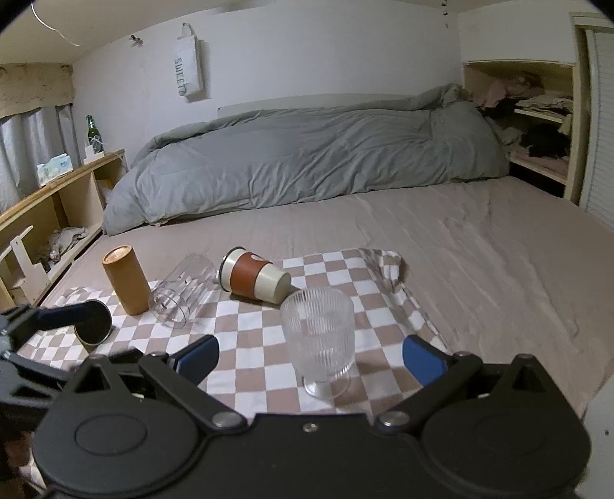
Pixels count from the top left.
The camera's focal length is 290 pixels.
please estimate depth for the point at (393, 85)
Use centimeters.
123.4 centimeters.

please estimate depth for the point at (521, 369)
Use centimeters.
6.8 centimeters.

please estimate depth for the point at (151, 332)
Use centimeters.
41.7 centimeters.

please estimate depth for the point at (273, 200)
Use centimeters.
104.3 centimeters.

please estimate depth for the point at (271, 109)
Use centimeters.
121.5 centimeters.

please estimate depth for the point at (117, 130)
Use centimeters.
110.8 centimeters.

